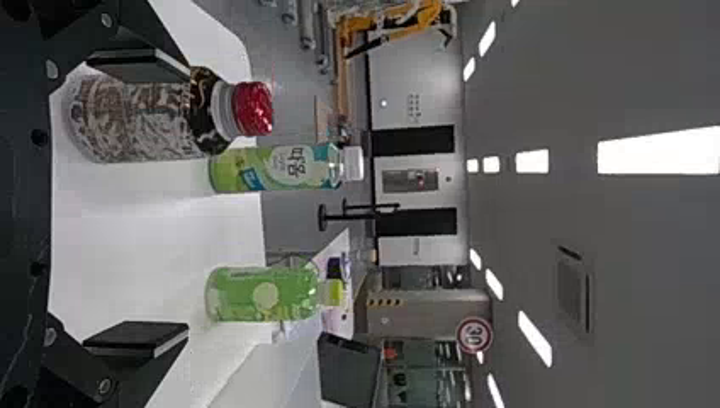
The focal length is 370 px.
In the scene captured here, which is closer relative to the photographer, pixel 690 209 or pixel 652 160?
pixel 690 209

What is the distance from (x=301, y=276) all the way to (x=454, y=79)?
9435 mm

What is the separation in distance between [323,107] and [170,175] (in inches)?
172.81

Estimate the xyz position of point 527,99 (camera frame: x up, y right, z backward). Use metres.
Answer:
(1.371, 2.213, -4.853)

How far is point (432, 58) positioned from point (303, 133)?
652.4cm

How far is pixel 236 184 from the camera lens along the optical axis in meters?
0.421

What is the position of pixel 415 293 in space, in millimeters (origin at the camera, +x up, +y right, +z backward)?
(-1902, 1147, -7712)

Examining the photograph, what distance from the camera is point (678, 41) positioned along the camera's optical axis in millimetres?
2246

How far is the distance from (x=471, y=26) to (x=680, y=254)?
7118 mm

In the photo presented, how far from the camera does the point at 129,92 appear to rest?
0.239m

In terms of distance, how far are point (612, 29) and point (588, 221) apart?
64.08 inches

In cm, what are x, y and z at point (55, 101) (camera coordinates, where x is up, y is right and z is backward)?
(6.6, -19.8, -23.6)

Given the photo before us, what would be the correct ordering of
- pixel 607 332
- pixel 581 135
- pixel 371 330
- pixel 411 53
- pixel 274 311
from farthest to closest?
pixel 411 53, pixel 371 330, pixel 581 135, pixel 607 332, pixel 274 311

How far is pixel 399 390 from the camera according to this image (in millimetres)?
10026

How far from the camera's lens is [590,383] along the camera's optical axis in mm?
3426

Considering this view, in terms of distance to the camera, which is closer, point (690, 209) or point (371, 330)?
point (690, 209)

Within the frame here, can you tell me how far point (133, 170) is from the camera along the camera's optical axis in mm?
304

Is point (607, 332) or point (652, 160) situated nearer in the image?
point (652, 160)

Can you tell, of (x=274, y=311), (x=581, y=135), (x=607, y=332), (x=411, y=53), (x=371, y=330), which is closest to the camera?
(x=274, y=311)

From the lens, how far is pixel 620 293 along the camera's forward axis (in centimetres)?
290.4

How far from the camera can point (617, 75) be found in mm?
2860

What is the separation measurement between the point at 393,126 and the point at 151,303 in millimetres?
9261

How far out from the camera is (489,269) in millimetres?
7207
